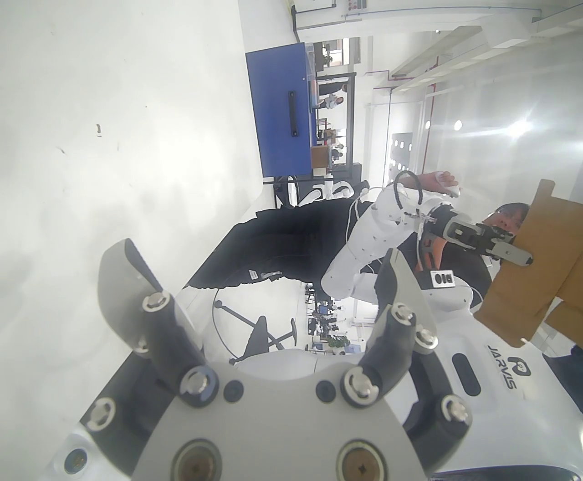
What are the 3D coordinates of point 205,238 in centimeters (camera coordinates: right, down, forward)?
(-13.2, -0.4, 37.4)

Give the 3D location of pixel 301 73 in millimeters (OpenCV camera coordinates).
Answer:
(59, -535, 680)

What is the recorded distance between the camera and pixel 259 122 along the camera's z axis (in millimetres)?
744

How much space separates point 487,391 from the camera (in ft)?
0.974

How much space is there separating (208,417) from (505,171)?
6308mm

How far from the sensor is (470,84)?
475.6 centimetres

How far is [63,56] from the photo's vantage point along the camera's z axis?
0.509 feet

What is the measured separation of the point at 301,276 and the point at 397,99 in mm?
7607

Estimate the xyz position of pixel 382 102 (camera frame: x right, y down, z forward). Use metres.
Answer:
(2.972, -4.111, 6.322)

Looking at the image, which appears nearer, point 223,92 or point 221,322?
point 223,92

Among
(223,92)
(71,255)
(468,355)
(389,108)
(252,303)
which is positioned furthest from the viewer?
(389,108)

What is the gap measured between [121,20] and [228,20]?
36.6cm

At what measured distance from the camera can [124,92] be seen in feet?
0.710

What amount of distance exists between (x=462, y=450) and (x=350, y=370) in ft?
1.329

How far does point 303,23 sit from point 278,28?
63.83 inches

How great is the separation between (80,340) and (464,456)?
48.5 centimetres

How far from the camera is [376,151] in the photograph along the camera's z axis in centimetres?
680.3

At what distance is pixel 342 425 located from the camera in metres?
0.052

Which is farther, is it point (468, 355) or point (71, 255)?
point (468, 355)

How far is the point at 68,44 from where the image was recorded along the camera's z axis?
15.7 cm

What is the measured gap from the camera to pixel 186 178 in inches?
12.75

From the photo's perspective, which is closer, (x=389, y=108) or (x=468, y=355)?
(x=468, y=355)

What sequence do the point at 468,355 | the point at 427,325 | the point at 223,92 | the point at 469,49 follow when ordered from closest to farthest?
the point at 427,325 → the point at 468,355 → the point at 223,92 → the point at 469,49
